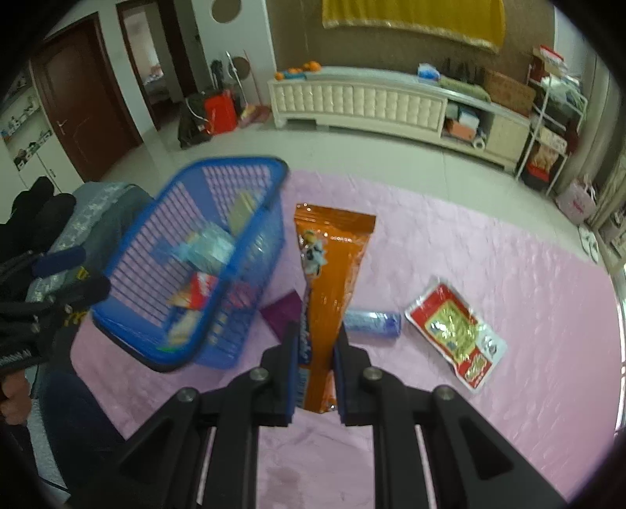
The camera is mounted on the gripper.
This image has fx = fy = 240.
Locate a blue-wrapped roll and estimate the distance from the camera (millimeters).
(x=373, y=323), 263 mm
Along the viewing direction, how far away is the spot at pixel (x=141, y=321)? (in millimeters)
248
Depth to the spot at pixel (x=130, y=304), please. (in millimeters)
235
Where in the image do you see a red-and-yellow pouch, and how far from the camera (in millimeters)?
(x=456, y=333), 255 mm
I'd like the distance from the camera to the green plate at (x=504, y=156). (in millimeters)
Green plate not visible.
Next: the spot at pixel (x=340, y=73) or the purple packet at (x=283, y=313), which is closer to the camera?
purple packet at (x=283, y=313)
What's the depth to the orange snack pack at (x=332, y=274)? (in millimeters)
103
